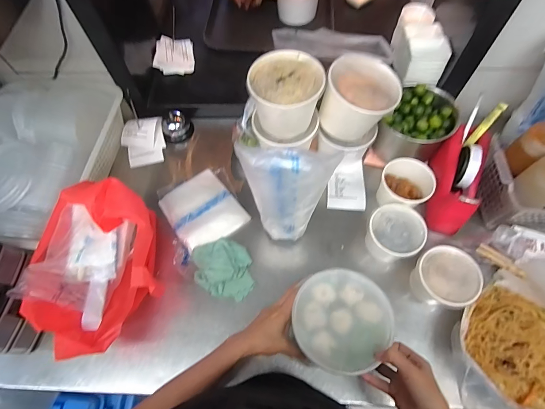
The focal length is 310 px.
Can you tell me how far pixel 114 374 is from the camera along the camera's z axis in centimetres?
53.5

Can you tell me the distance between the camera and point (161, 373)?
1.737ft

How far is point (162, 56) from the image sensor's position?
790 millimetres

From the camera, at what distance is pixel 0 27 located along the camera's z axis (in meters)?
0.446

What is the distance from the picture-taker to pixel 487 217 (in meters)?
0.619

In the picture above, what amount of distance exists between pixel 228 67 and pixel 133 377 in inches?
28.97

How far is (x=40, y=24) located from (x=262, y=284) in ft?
2.479

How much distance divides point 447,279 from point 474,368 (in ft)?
0.428

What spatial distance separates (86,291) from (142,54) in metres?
0.607

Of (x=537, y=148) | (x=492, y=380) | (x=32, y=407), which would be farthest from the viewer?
(x=32, y=407)

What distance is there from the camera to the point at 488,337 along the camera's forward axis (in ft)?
1.612

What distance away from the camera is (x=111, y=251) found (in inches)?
19.85

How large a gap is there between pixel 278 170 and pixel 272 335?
253 millimetres

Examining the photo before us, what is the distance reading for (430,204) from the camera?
0.638m

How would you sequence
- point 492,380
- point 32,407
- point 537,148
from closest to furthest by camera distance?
point 492,380 → point 537,148 → point 32,407

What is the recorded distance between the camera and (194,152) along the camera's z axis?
28.08 inches

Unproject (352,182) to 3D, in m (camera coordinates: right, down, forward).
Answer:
(0.173, -0.049, 0.677)

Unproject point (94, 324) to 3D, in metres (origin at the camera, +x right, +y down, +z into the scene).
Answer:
(-0.274, 0.184, 0.463)

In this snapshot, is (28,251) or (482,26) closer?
(28,251)

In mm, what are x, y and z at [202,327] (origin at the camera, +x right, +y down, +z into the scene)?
(-130, 226, 561)

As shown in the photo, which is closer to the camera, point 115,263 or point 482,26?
point 115,263

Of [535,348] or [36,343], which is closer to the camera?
[535,348]

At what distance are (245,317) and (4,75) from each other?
2.505ft
